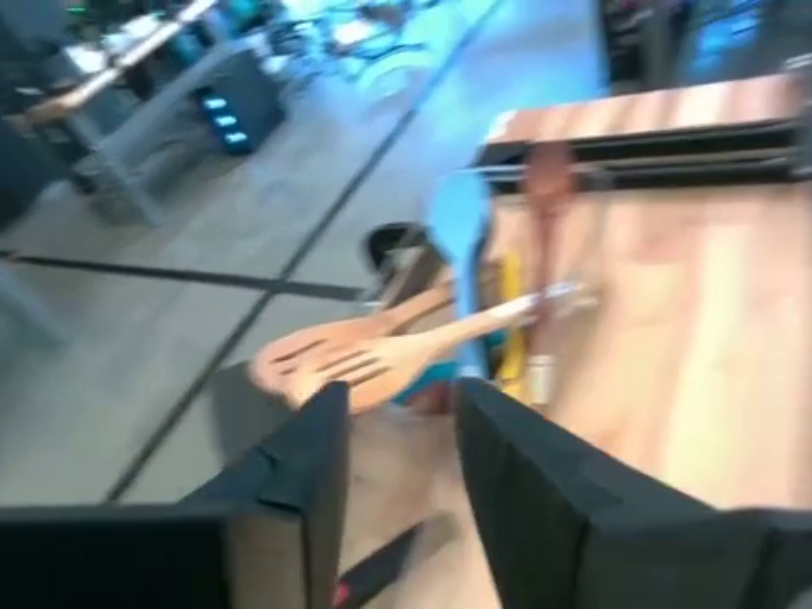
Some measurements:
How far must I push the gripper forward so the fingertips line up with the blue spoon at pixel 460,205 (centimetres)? approx. 39.8 cm
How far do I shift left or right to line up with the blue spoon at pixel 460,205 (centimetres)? right by 8.2 cm
